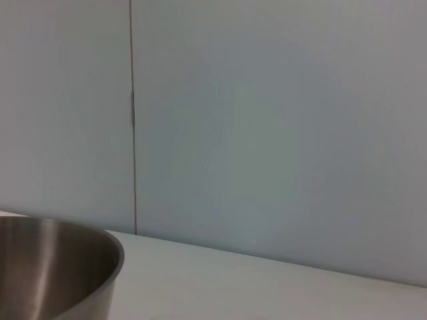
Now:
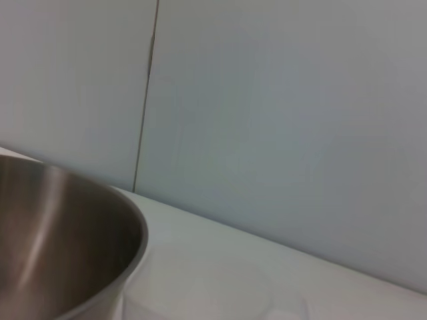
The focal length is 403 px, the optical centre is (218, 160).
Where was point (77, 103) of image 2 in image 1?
[74, 161]
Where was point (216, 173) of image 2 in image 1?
[206, 204]
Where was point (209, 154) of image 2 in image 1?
[197, 188]
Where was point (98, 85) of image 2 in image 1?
[90, 143]
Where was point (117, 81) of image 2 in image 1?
[106, 136]
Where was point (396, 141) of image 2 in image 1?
[355, 151]
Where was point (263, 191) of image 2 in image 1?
[250, 215]
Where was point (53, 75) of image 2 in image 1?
[50, 140]
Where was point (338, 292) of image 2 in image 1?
[325, 296]
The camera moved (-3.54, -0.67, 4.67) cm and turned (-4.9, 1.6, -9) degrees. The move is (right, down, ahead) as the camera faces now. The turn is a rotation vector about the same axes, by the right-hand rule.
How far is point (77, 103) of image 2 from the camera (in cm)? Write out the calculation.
In image 1: (74, 161)
Lens distortion: small
Corrected for the turn = (74, 161) rotated by (4.9, -1.6, 9) degrees = (65, 103)
Parallax in x = 65 - 77 = -12 px
Pixels from centre = 65 - 218 = -153 px
Depth = (focal length * move right - pixels from centre * move ahead) / parallax = (403 * (-3.54) - (-153) * 4.67) / (-12) = (-1426.62 - (-714.51)) / (-12) = -712.11 / (-12) = 59.3 cm
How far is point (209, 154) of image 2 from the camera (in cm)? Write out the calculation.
In image 1: (197, 188)
Lens distortion: small
Corrected for the turn = (197, 188) rotated by (4.9, -1.6, 9) degrees = (184, 149)
Parallax in x = 184 - 209 = -25 px
Pixels from centre = 184 - 218 = -34 px
Depth = (focal length * move right - pixels from centre * move ahead) / parallax = (403 * (-3.54) - (-34) * 4.67) / (-25) = (-1426.62 - (-158.78)) / (-25) = -1267.84 / (-25) = 50.7 cm
